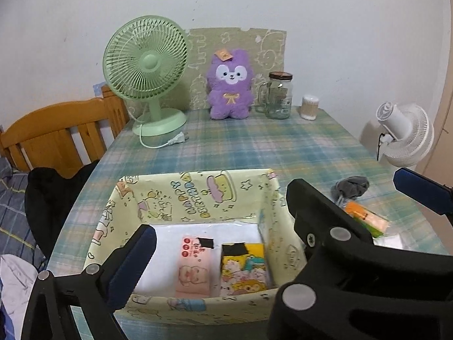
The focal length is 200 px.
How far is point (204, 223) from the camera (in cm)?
27.4
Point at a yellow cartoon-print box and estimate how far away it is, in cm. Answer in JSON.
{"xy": [224, 196], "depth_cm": 25.2}
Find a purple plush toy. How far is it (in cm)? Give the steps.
Position in the image: (230, 97)
Opposite edges: (208, 85), (251, 83)
Size in the image = sqrt((251 - 208)^2 + (85 - 83)^2) = 43 px
True size: about 12.8 cm
Depth = focal length * true size / size in the image = 200 * 12.8 / 43 = 59.5 cm
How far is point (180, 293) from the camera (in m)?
0.195
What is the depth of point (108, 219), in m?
0.179
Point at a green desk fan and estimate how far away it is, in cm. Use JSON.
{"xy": [146, 55], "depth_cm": 36.5}
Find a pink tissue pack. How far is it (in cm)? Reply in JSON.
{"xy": [197, 249], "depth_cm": 24.3}
